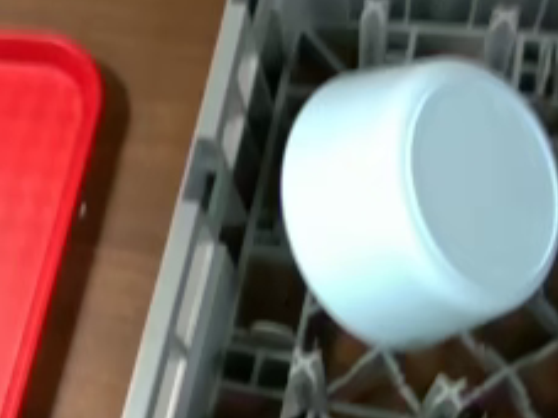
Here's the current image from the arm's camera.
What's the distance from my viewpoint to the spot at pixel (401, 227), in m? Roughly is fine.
0.29 m
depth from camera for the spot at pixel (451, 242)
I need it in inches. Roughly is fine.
11 in
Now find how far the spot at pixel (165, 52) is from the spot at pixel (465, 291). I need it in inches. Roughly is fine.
10 in
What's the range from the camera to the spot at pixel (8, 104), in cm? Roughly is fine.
46 cm
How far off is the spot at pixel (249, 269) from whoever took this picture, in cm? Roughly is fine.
39 cm
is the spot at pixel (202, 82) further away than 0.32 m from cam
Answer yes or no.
yes
